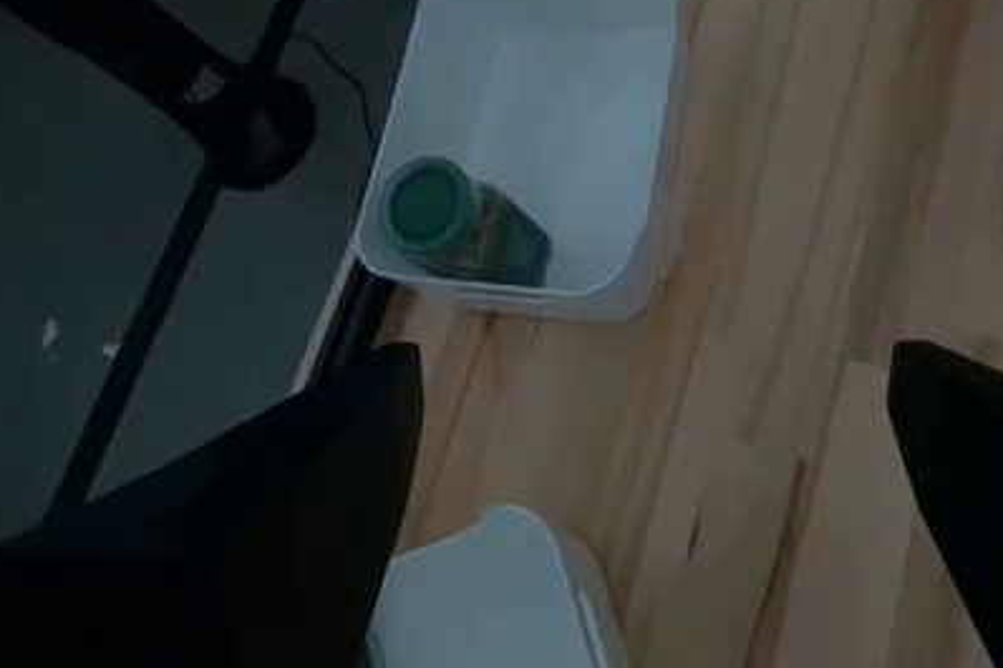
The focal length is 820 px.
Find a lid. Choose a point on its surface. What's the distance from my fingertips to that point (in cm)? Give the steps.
Where the fingertips would meet: at (668, 384), depth ~ 11.0 cm
Lid: at (427, 210), depth ~ 35.1 cm
Ahead = object depth - fingertip depth = 35.1 - 11.0 = 24.1 cm
Right of the fingertips ~ -8.1 cm
Down from the fingertips ~ -3.2 cm
Straight-line distance = sqrt(ahead**2 + right**2 + down**2) = sqrt(24.1**2 + (-8.1)**2 + (-3.2)**2) = 25.6 cm
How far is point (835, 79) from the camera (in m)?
0.441
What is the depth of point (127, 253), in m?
1.640
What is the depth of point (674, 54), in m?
0.407
